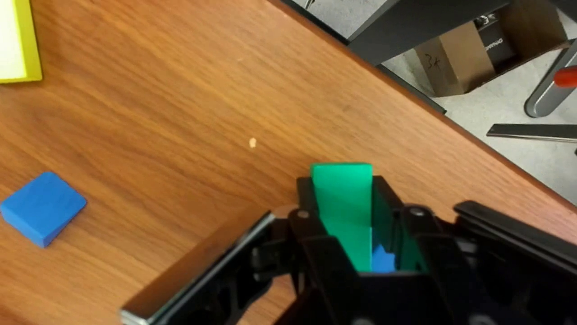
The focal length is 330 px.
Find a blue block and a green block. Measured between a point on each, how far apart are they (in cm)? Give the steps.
Blue block: at (41, 208), depth: about 18.6 cm
Green block: at (341, 179), depth: about 16.1 cm
Difference in the image plane: about 16.5 cm
Depth difference = 18.6 - 16.1 = 2.5 cm
Total distance = sqrt(difference in the image plane^2 + depth difference^2) = sqrt(16.5^2 + 2.5^2) = 16.7 cm
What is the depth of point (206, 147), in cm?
20.0
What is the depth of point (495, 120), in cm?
98.9
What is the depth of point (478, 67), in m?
0.857
